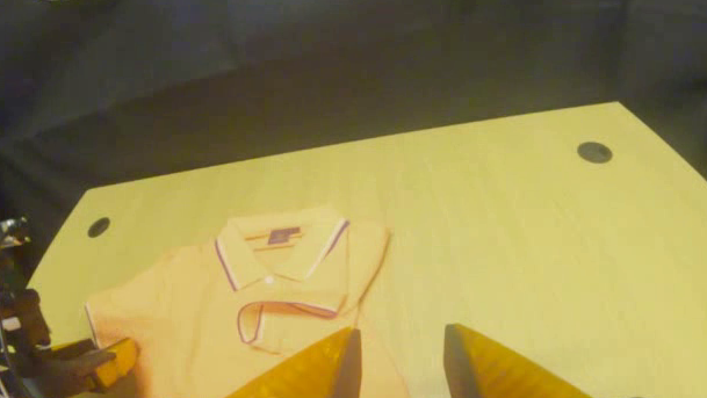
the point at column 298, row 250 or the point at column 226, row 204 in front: the point at column 298, row 250
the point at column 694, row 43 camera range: 40 cm
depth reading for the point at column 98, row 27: 50 cm
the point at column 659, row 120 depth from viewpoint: 52 cm
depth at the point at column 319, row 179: 56 cm
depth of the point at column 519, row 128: 55 cm
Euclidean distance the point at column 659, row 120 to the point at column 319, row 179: 65 cm
